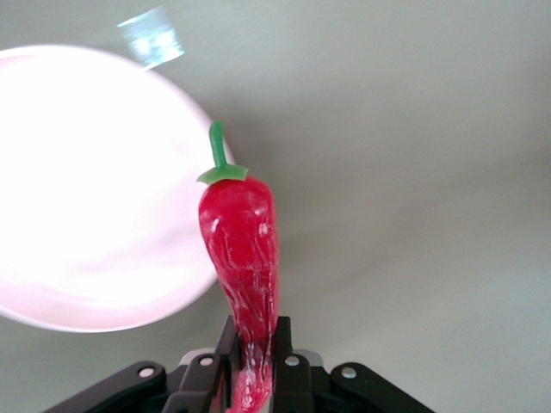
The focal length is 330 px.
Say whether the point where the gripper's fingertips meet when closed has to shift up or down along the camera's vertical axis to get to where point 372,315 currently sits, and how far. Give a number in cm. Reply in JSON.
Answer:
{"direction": "down", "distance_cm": 4.1}

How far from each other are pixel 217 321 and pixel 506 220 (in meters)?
0.285

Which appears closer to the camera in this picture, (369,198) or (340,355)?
(369,198)

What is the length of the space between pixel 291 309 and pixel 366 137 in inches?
6.49

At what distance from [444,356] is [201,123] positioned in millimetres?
352

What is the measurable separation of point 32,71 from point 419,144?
0.272 m

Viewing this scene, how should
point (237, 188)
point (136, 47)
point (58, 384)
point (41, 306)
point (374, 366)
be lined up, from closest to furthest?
point (237, 188) < point (136, 47) < point (41, 306) < point (58, 384) < point (374, 366)

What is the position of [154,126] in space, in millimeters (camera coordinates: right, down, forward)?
(-83, -56, 223)

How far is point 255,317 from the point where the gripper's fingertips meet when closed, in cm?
3.0

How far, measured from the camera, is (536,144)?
28.9 cm

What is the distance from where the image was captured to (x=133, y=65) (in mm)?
197

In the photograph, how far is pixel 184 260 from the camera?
0.260 m

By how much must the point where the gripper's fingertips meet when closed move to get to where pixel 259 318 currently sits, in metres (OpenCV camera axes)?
(0.003, -0.017, -0.024)

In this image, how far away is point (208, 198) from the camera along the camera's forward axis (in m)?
0.137

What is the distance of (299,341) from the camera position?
1.054ft

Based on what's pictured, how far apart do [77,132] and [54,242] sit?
0.274 feet

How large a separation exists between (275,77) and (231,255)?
148mm

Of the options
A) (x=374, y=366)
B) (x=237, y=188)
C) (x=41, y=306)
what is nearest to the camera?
(x=237, y=188)

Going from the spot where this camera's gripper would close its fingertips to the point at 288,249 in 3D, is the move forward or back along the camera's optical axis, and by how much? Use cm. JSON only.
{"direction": "forward", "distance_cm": 11.8}

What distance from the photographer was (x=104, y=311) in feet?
0.846

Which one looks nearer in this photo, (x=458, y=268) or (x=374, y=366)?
(x=458, y=268)

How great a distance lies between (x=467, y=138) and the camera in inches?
10.82

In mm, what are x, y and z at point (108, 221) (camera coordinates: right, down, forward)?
(-124, 8, 243)

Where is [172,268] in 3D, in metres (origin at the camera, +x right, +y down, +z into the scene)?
(-0.083, 0.045, 0.262)

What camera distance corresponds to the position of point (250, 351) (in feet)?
0.470

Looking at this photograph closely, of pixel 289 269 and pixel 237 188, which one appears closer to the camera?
pixel 237 188

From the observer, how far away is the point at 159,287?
264 millimetres
